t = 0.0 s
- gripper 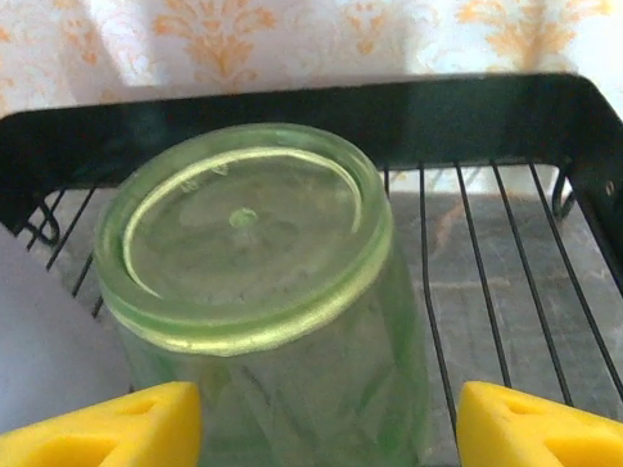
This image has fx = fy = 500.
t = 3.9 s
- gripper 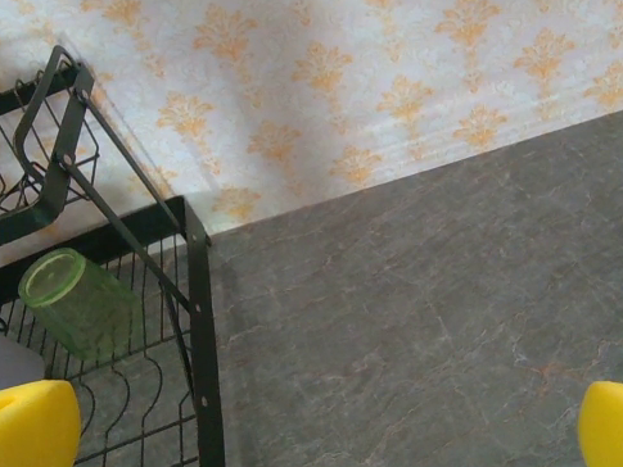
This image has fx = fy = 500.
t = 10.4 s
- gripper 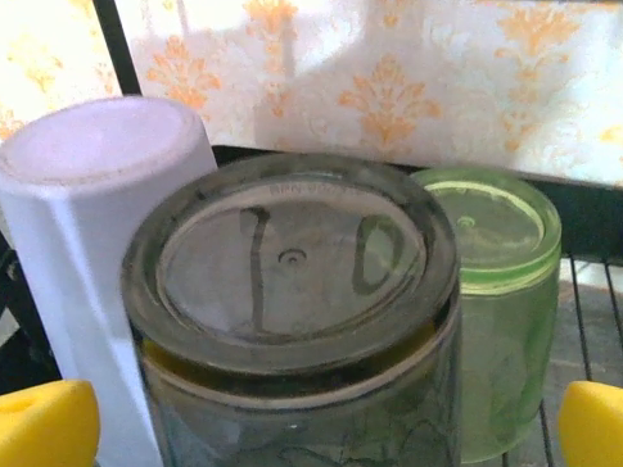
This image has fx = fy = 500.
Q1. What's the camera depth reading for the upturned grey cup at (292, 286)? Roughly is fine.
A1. The distance between the lens and the upturned grey cup at (292, 286) is 8 cm.

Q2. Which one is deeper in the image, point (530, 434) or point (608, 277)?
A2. Of point (608, 277) and point (530, 434), the more remote from the camera is point (608, 277).

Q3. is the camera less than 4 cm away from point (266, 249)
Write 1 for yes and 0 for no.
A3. 0

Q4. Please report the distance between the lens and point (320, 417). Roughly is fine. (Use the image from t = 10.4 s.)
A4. Along the camera's viewing axis, point (320, 417) is 8 cm out.

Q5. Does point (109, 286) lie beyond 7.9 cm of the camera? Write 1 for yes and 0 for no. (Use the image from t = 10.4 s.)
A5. 1

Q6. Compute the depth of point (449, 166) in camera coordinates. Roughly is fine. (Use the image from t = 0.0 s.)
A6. The depth of point (449, 166) is 25 cm.

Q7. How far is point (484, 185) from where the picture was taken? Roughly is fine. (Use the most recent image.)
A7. Measured from the camera, point (484, 185) is 18 cm away.

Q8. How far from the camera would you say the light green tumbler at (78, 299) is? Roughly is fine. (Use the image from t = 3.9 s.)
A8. The distance between the camera and the light green tumbler at (78, 299) comes out to 47 cm.

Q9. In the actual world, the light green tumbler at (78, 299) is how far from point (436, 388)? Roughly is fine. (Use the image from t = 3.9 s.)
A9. The direct distance between the light green tumbler at (78, 299) and point (436, 388) works out to 33 cm.

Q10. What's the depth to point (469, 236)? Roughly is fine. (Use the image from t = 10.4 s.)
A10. Point (469, 236) is at a depth of 17 cm.

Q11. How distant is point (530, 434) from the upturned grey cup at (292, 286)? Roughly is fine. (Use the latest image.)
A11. The upturned grey cup at (292, 286) and point (530, 434) sit about 17 cm from each other.

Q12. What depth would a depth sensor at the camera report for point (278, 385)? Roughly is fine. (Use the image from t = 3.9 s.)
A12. Looking through the camera, point (278, 385) is about 45 cm away.

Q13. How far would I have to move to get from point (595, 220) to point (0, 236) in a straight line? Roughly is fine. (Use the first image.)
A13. Measured in 3D, the distance from point (595, 220) to point (0, 236) is 21 cm.

